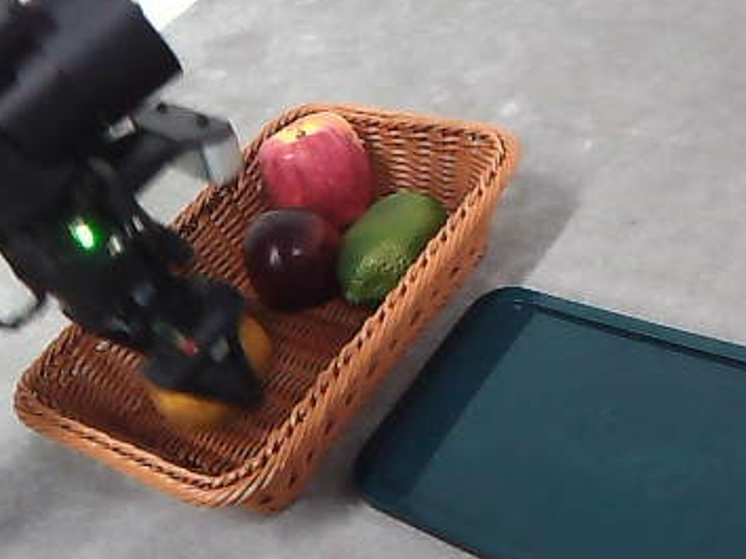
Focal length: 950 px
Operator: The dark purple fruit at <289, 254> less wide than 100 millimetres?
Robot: yes
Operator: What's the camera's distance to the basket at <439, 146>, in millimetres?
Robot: 589 millimetres
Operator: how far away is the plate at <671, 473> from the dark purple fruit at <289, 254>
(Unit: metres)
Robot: 0.25 metres
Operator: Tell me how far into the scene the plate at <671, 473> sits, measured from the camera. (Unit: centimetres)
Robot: 45 centimetres
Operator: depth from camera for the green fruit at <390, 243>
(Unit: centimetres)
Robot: 53 centimetres
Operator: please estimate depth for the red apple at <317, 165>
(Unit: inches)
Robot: 23 inches
